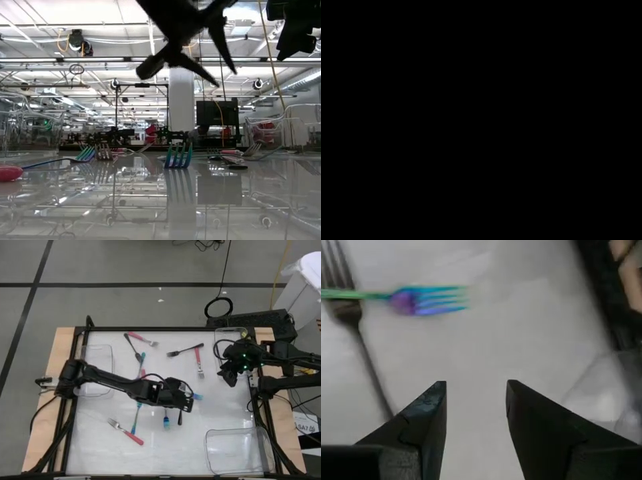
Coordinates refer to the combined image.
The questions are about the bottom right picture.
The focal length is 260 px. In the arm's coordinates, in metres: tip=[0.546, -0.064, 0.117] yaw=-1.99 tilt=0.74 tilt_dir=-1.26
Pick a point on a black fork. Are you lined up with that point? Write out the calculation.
Black fork: pixel (353, 322)
Going straight down, the gripper lands at: (380, 387)
Offset right in the picture ≈ -0.023 m
Offset up in the picture ≈ 0.050 m
Picture right, in the arm's axes = (cos(yaw), sin(yaw)) = (cos(-1.99), sin(-1.99)) = (-0.407, -0.913)
Picture up, in the arm's axes = (-sin(yaw), cos(yaw)) = (0.913, -0.407)
Move = offset right · picture right + offset up · picture up = -0.023 · (-0.407, -0.913) + 0.050 · (0.913, -0.407) = (0.055, 0.001) m
Goal = tip + move = (0.546, -0.064) + (0.055, 0.001) = (0.601, -0.063) m
Distance to move = √(0.055² + 0.001²) = 0.055 m
Lined up (within 0.02 m)? 0.055 ≥ 0.02, so no
